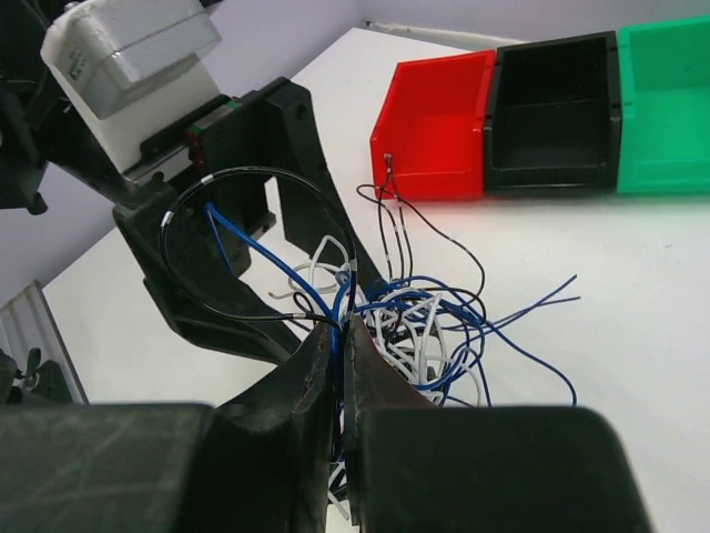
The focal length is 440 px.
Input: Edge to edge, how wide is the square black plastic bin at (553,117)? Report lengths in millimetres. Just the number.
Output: 116
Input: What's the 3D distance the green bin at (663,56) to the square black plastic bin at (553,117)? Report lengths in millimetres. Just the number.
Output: 116
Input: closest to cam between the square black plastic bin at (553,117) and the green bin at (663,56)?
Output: green bin
